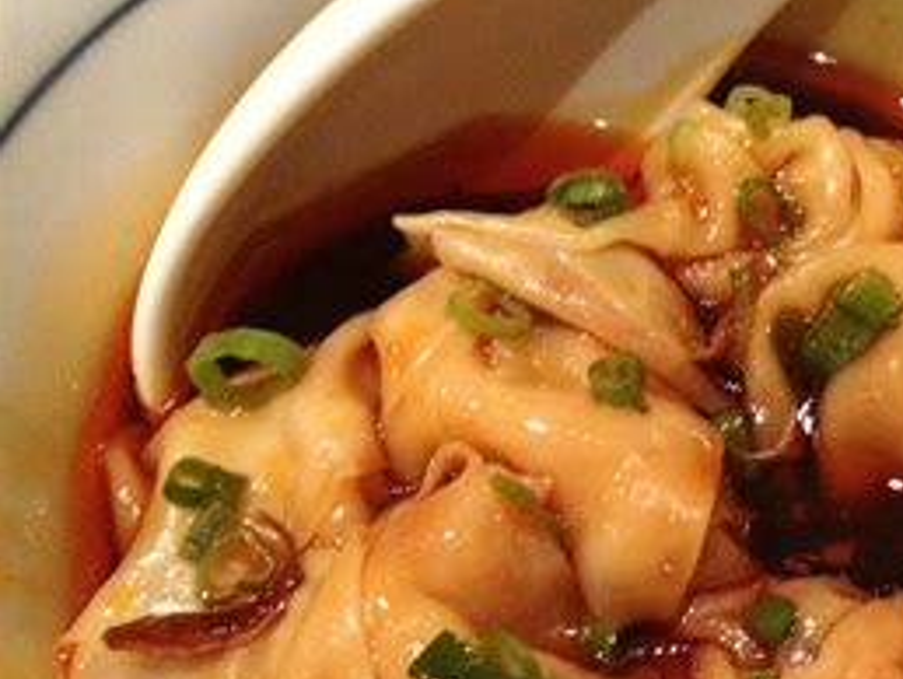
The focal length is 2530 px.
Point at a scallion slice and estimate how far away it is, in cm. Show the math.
Location: (250, 351)
Edges: (187, 376), (306, 358)
Size in pixels = √((306 - 187)² + (376 - 358)²) = 120 px
Actual size ≈ 1.2 cm
Depth = focal length · actual size / size in pixels = 2530 · 1.2 / 120 = 25.3 cm
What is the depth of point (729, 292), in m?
0.266
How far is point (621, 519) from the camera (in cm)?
24.7
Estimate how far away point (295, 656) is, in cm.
24.2
